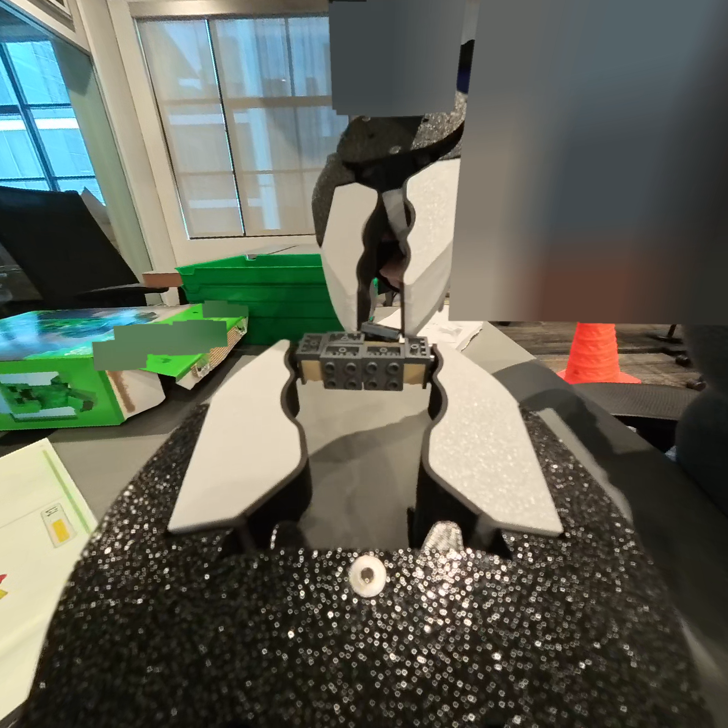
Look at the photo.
Input: Tell me the distance from the viewpoint to point (143,595). Give it in m.
Output: 0.05
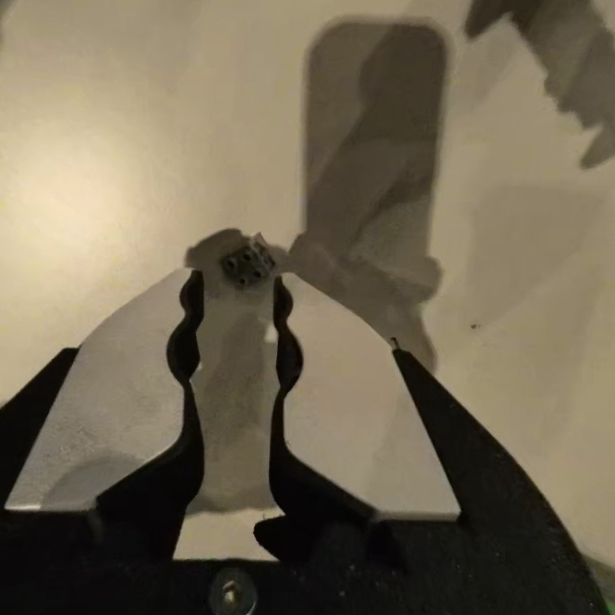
Input: Tell me the distance from the viewpoint to point (540,125). Give it in m.
Output: 0.18
